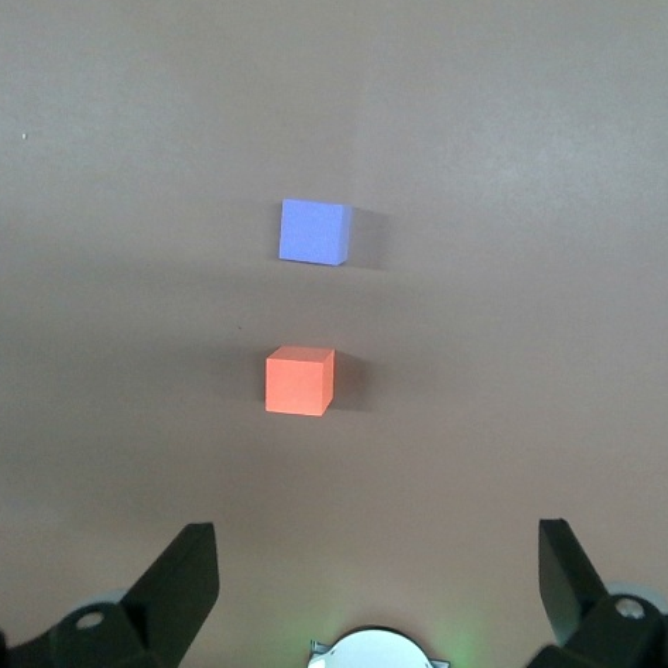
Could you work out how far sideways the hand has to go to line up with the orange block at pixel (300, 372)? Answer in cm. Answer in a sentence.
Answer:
The off-center distance of the orange block at pixel (300, 372) from the gripper centerline is 10.8 centimetres to the left.
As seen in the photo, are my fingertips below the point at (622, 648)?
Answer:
No.
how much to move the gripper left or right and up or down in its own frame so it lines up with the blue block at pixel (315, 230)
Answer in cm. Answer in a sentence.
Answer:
The alignment correction needed for the blue block at pixel (315, 230) in the gripper's own frame is 8.5 centimetres to the left and 11.5 centimetres up.
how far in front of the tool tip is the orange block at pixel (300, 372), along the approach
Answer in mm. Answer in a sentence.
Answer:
Ignoring sideways offset, the orange block at pixel (300, 372) is ahead of the fingertips along the approach axis by 423 millimetres.
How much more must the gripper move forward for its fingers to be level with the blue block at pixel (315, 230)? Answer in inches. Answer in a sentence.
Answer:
Along the gripper's pointing direction, the blue block at pixel (315, 230) lies ahead of the fingertips by 15.9 inches.
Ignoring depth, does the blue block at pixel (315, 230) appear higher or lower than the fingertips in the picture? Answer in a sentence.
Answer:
In the picture, the blue block at pixel (315, 230) appears higher than the fingertips.
